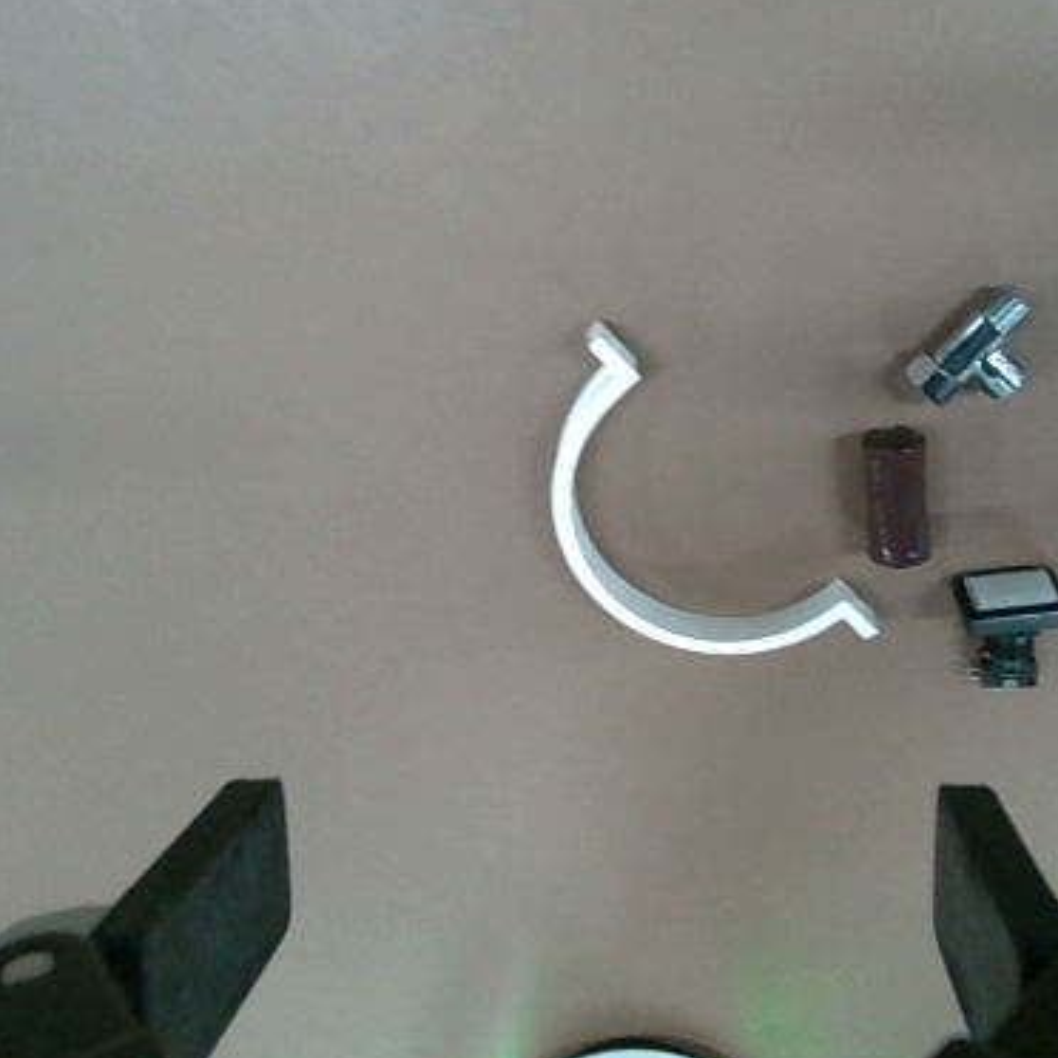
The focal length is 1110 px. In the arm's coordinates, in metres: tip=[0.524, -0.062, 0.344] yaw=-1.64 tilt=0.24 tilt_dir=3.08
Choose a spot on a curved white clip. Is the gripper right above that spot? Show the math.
Curved white clip: pixel (681, 629)
Spot straight below the gripper: (654, 316)
Error right in the image ≈ 0.010 m
Error up in the image ≈ -0.154 m
Image right, in the arm's axes = (cos(yaw), sin(yaw)) = (cos(-1.64), sin(-1.64)) = (-0.069, -0.998)
Image up, in the arm's axes = (-sin(yaw), cos(yaw)) = (0.998, -0.069)
Move = error right × image right + error up × image up = 0.010 × (-0.069, -0.998) + (-0.154) × (0.998, -0.069) = (-0.154, 0.001) m
New position = tip + move = (0.524, -0.062) + (-0.154, 0.001) = (0.370, -0.061) m
Distance to move = √((-0.154)² + 0.001²) = 0.154 m
Lined up (within 0.02 m)? 0.154 ≥ 0.02, so no
